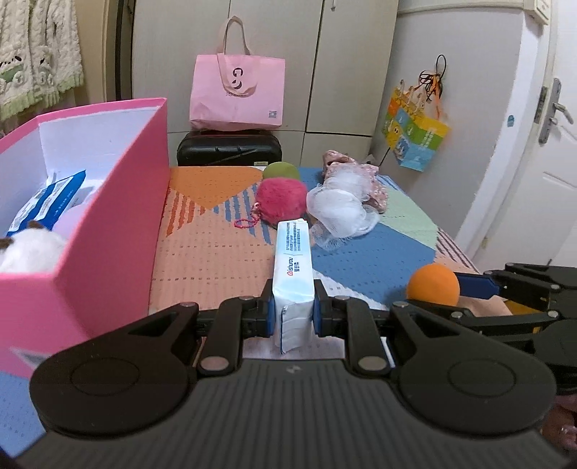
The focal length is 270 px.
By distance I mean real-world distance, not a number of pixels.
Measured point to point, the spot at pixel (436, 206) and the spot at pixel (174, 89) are 102 cm apart.
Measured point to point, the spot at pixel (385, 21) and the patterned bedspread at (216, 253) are 118 cm apart.
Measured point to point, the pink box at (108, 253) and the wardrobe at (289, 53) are 101 cm apart.
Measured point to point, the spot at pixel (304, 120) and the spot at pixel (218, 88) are 40 cm apart.
